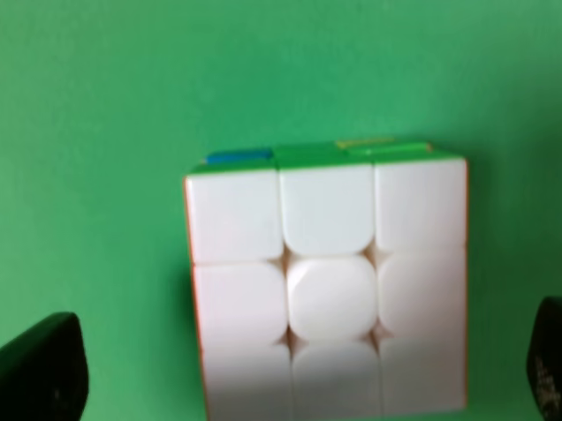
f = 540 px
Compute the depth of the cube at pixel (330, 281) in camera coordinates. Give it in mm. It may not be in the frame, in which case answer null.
Somewhere near 121 millimeters.
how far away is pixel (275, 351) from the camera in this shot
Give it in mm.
About 123 millimeters.
